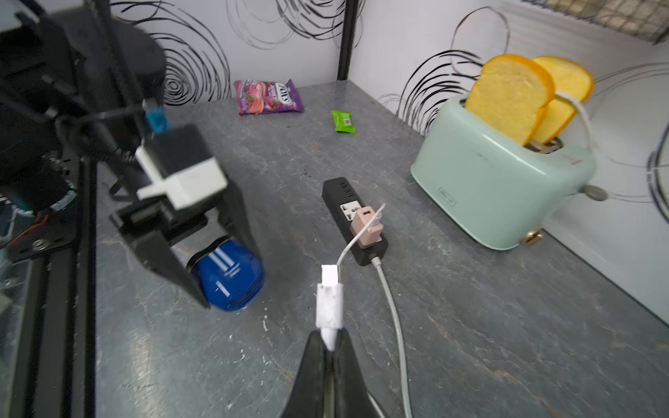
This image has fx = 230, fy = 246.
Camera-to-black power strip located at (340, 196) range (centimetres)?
41.2 cm
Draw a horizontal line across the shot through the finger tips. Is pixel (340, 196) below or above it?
above
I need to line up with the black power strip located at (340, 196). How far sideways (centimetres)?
1.8 cm to the right
